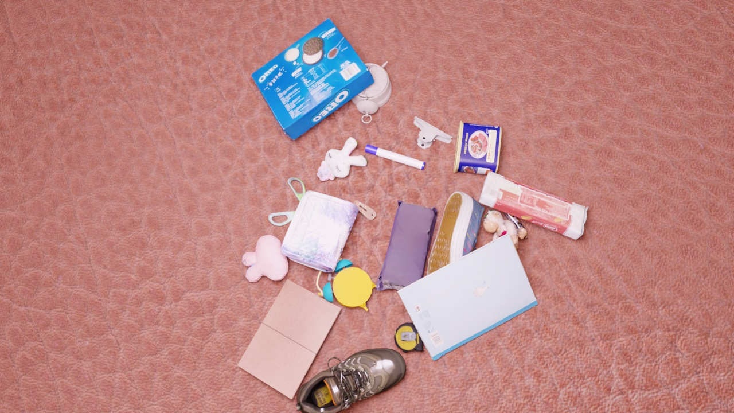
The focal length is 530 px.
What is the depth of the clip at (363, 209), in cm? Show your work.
Edges: (354, 200), (375, 218)
Real span across the view ≈ 6.0 cm
Apparent span = √((375 − 354)² + (218 − 200)²) = 28 px
Distance from the camera = focal length × real span ÷ apparent span = 530 × 6.0 ÷ 28 = 113.6 cm
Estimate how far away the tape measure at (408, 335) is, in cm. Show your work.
Edges: (408, 322), (408, 352)
Real span across the view ≈ 6.2 cm
Apparent span = 352 − 322 = 30 px
Distance from the camera = focal length × real span ÷ apparent span = 530 × 6.2 ÷ 30 = 109.5 cm
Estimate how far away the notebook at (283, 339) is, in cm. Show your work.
Edges: (313, 292), (263, 382)
Real span across the view ≈ 22.0 cm
Apparent span = √((313 − 263)² + (382 − 292)²) = 103 px
Distance from the camera = focal length × real span ÷ apparent span = 530 × 22.0 ÷ 103 = 113.2 cm
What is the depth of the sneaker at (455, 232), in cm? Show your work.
Edges: (458, 191), (430, 273)
Real span across the view ≈ 18.6 cm
Apparent span = √((458 − 430)² + (273 − 191)²) = 87 px
Distance from the camera = focal length × real span ÷ apparent span = 530 × 18.6 ÷ 87 = 113.3 cm
